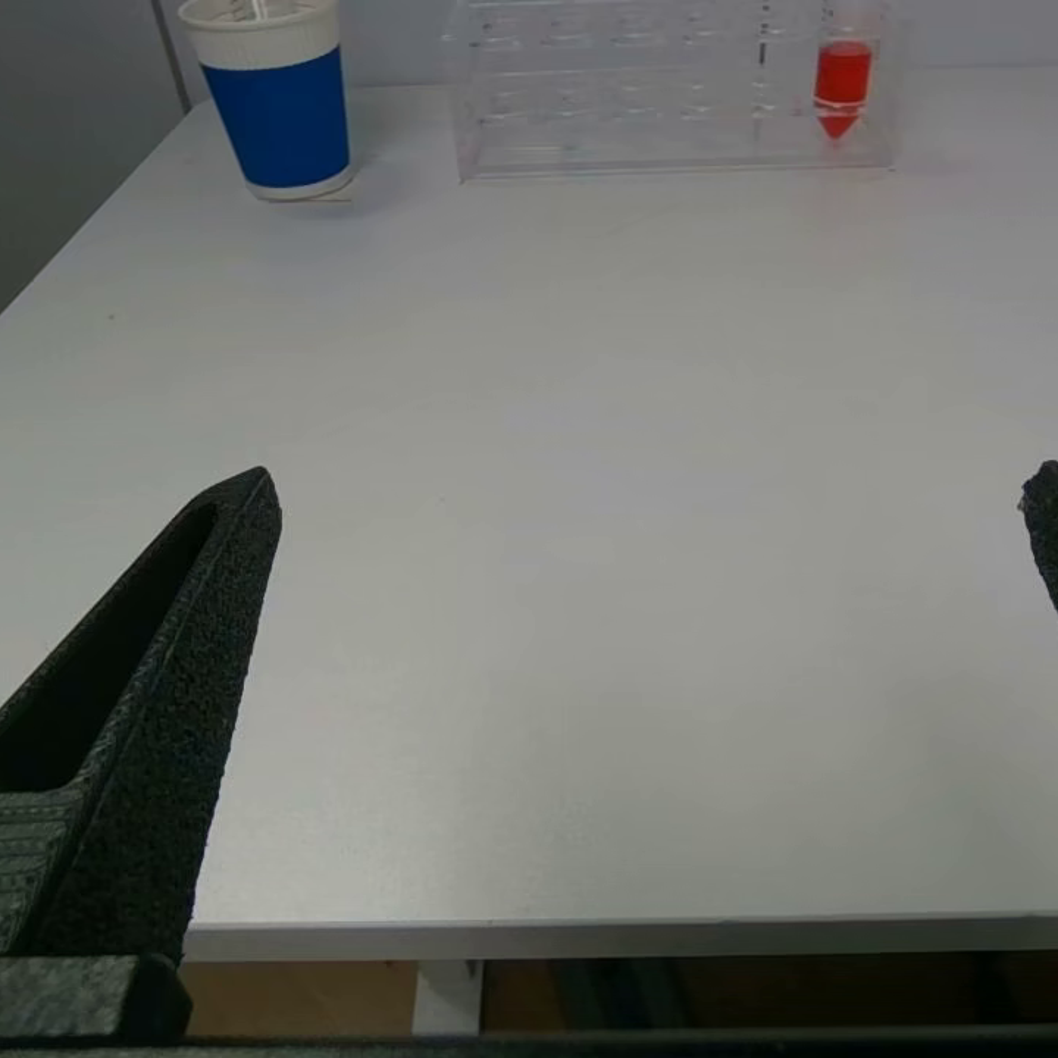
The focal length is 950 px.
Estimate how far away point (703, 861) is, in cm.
22.3
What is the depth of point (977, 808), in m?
0.230
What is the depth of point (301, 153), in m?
0.498
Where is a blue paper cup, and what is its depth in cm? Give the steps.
Position in the image: (268, 49)
Endpoints: (216, 102), (343, 90)
Size in the image = sqrt((343 - 216)^2 + (102 - 90)^2) = 128 px
Actual size ≈ 6.4 cm
Distance = focal length * actual size / size in the image = 950 * 6.4 / 128 = 47.5 cm
